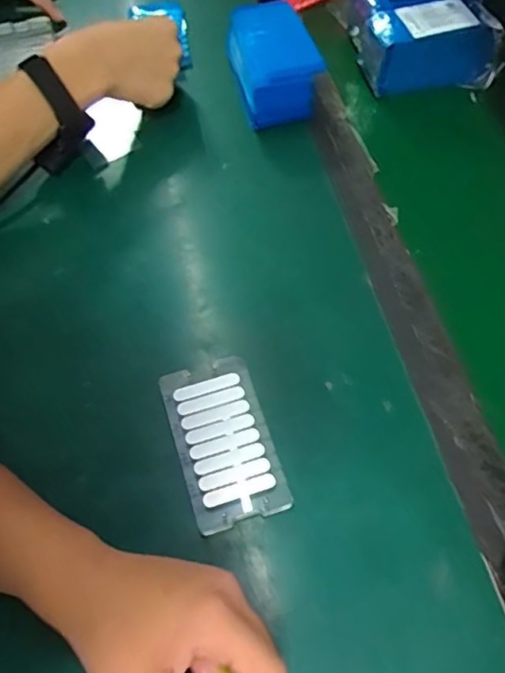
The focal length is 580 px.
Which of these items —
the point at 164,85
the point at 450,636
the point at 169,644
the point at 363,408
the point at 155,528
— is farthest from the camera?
the point at 164,85

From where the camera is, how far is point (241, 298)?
19.33 inches

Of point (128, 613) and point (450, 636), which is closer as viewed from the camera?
point (128, 613)

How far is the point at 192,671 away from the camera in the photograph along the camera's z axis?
30.8 centimetres

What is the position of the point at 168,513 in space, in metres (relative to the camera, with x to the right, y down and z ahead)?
(-0.058, 0.123, 0.399)

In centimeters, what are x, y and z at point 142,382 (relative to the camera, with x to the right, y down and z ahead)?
(-8.7, 3.7, 45.6)

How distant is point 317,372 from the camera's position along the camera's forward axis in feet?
1.503

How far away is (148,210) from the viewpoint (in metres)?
0.550

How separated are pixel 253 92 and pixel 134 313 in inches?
9.77

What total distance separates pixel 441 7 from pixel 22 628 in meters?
0.666

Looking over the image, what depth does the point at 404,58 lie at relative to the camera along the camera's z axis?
0.590 m

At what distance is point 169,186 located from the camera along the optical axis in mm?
565

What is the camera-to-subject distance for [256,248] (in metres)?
0.513

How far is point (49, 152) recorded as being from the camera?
54.7cm

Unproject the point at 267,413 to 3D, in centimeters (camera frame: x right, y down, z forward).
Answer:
(1.2, 6.0, 44.9)

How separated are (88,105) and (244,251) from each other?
8.10 inches

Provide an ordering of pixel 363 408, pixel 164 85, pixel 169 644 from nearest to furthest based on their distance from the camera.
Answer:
pixel 169 644, pixel 363 408, pixel 164 85

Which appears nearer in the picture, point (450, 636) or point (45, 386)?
point (450, 636)

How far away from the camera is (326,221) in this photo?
1.749 feet

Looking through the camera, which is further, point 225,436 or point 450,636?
point 225,436

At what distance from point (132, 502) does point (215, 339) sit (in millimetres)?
145

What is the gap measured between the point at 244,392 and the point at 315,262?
14.4cm

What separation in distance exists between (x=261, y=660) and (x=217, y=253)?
32.8 cm
